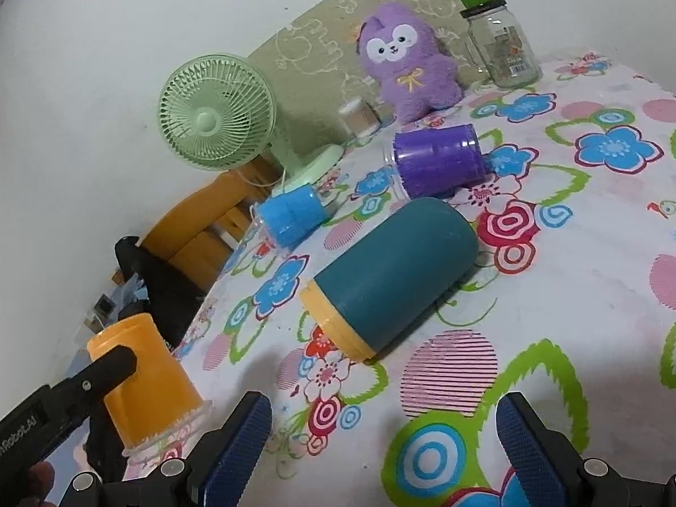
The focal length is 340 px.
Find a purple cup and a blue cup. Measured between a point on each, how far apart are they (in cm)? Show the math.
Purple cup: pixel (439, 161), depth ≈ 26.7 cm
Blue cup: pixel (291, 214), depth ≈ 38.6 cm
Difference in the image plane ≈ 15.6 cm
Depth difference = 38.6 − 26.7 = 11.9 cm
Total distance = √(difference in the image plane² + depth difference²) = √(15.6² + 11.9²) = 19.6 cm
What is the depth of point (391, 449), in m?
0.173
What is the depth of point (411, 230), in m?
0.200
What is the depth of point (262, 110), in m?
0.462
